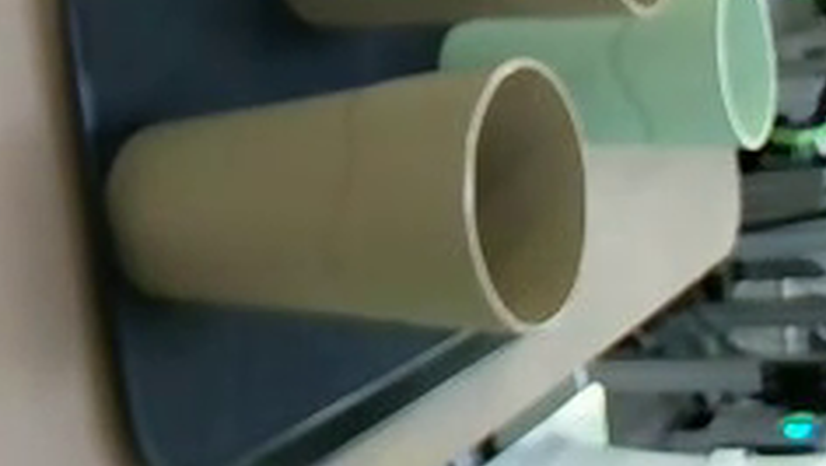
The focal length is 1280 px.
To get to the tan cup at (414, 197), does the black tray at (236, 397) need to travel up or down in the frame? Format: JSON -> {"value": "up"}
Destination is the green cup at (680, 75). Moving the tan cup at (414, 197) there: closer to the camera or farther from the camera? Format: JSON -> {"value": "farther"}
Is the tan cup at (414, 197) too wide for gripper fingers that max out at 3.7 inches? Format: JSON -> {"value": false}
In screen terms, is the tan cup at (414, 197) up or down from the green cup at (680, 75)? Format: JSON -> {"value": "down"}
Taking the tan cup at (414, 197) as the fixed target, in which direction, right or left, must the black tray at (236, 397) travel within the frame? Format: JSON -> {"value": "right"}
